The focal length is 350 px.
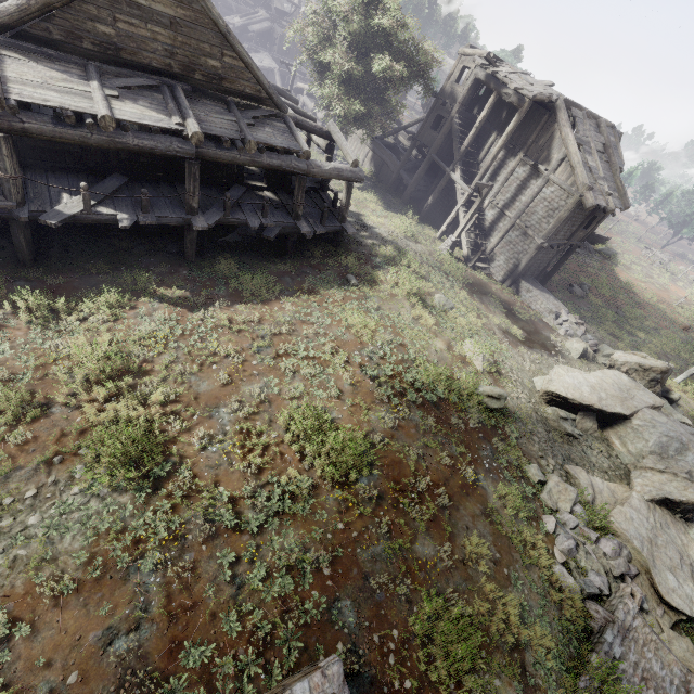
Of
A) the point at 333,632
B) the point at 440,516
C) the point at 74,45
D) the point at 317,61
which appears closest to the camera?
the point at 333,632

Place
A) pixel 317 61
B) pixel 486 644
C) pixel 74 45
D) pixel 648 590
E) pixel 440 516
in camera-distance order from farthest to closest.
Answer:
pixel 317 61 > pixel 74 45 > pixel 648 590 > pixel 440 516 > pixel 486 644

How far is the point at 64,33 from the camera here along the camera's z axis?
31.2ft

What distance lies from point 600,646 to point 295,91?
141 feet

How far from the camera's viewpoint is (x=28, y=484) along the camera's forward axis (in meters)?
6.51

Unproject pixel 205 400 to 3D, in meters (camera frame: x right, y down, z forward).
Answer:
(-3.63, 1.38, 8.89)

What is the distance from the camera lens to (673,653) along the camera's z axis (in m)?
8.03

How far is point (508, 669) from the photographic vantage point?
619cm

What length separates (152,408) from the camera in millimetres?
8391

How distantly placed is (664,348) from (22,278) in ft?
118

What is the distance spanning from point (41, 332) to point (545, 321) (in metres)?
23.5

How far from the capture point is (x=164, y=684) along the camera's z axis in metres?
4.94

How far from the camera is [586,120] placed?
20.8 metres

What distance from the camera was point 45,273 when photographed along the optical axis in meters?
10.6

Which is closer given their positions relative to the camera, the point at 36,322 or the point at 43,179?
the point at 36,322

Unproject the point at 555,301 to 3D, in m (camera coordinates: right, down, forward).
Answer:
(13.53, -2.92, 22.48)

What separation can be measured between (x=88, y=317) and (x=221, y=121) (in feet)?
24.9

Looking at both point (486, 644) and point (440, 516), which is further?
point (440, 516)

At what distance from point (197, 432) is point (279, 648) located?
4.48m

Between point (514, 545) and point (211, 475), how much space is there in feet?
23.7

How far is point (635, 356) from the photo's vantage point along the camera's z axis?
725 inches

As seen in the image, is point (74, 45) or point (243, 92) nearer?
point (74, 45)

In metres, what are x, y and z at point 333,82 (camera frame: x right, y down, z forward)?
(-0.78, -15.23, 20.02)
